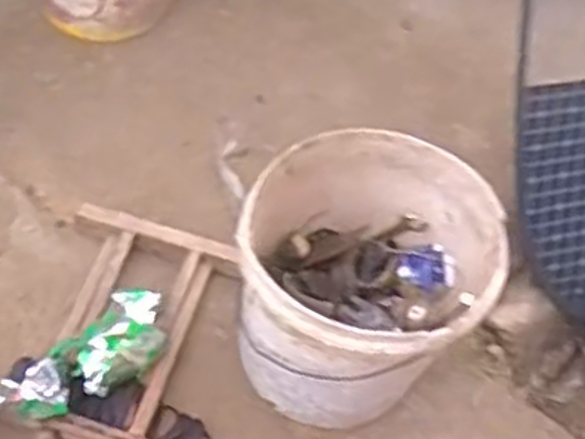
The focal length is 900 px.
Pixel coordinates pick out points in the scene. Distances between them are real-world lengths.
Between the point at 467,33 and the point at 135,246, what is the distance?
745mm

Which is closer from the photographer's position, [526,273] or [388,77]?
[526,273]

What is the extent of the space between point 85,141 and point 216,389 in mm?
514

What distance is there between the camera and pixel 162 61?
170.8cm

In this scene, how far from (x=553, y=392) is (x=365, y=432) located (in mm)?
414

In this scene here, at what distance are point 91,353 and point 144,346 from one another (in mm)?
83

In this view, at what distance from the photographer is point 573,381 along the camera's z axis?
1.64 metres

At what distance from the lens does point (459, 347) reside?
1497 mm

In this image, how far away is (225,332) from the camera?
1416mm

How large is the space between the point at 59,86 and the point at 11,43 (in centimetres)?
14.5

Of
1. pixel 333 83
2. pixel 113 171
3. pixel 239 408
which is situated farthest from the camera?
pixel 333 83

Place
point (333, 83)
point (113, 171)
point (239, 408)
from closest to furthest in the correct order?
point (239, 408)
point (113, 171)
point (333, 83)

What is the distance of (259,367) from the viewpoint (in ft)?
4.33

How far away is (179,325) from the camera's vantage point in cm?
138.5

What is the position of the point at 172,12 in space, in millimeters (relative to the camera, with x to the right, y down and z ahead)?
(-237, -401, 1762)

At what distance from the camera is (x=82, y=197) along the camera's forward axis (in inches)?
59.27

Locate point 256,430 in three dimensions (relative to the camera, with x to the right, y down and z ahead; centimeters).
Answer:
(-5.5, 31.4, 134.4)

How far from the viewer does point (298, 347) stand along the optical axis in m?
1.15

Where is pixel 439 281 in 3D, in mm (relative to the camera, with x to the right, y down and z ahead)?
(197, 87, 1318)

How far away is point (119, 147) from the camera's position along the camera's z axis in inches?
62.27

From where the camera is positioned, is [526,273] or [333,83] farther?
[333,83]

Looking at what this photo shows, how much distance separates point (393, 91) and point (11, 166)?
0.72 metres

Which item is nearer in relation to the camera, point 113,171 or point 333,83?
point 113,171
